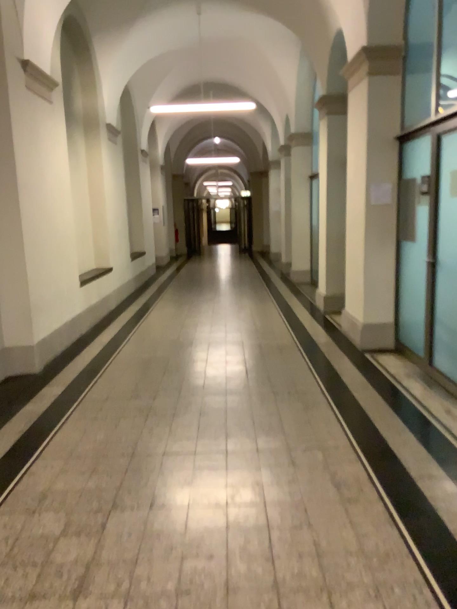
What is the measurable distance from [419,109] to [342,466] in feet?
10.4

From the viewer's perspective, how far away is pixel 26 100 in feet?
15.9

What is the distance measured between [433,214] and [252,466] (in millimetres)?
2701

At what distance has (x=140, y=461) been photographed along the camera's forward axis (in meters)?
3.06

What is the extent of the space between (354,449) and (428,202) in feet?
7.68

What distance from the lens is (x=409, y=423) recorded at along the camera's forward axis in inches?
136

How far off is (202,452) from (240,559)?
1009 mm

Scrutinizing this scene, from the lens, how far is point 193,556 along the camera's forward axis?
2209 mm

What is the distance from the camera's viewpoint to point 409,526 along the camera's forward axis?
2.38m

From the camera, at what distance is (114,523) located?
247 cm

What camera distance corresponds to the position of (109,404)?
3969 mm

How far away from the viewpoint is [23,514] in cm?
256

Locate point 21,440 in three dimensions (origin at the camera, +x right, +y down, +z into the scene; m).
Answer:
(-1.40, 0.97, 3.43)

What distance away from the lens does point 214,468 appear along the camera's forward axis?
2.95m

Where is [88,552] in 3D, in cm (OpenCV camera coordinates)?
(-63, 114, 227)

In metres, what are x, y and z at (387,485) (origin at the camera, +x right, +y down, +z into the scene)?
(0.87, 1.01, 2.72)

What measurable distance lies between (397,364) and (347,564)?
116 inches
